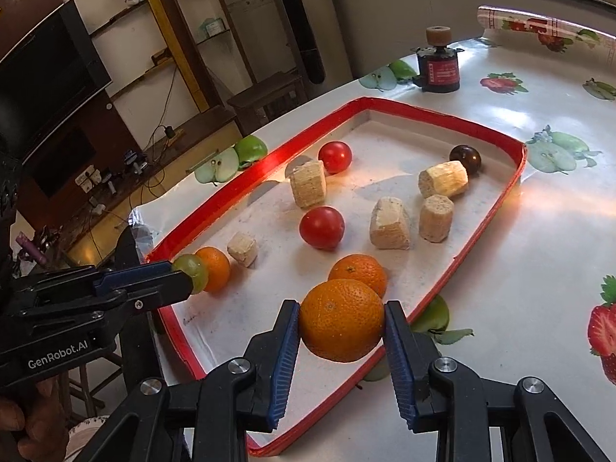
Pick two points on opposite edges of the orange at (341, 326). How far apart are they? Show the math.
Physical size ≈ 3.3 cm
Opposite edges: (341, 279), (341, 362)
Size in pixels = 362 - 279 = 83 px
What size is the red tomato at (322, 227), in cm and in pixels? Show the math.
Physical size ≈ 3.3 cm
Opposite edges: (299, 227), (344, 227)
Size in pixels = 344 - 299 = 45 px
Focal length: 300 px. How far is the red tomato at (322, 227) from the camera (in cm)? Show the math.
Depth = focal length * physical size / size in pixels = 300 * 3.3 / 45 = 22.0 cm
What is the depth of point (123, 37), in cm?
121.2
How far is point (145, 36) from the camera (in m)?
1.299
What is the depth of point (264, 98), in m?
1.404
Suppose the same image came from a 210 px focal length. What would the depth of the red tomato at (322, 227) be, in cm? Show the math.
Depth = focal length * physical size / size in pixels = 210 * 3.3 / 45 = 15.4 cm
